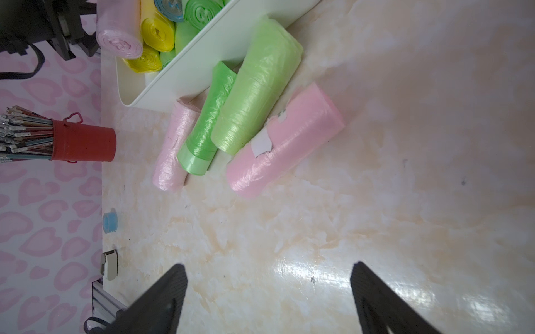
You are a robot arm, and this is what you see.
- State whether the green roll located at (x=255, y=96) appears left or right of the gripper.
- Left
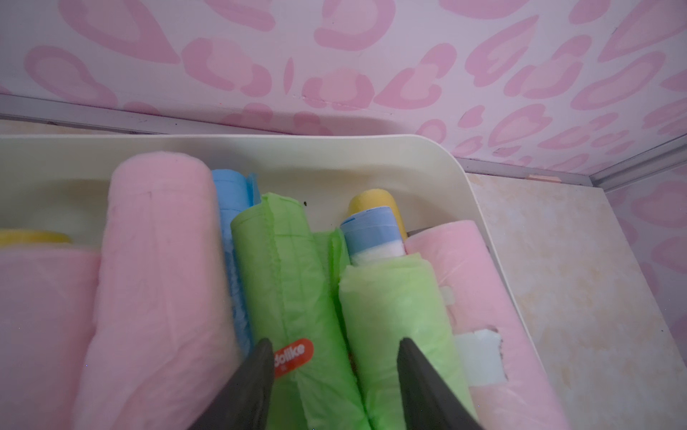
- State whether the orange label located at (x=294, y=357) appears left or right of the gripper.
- Left
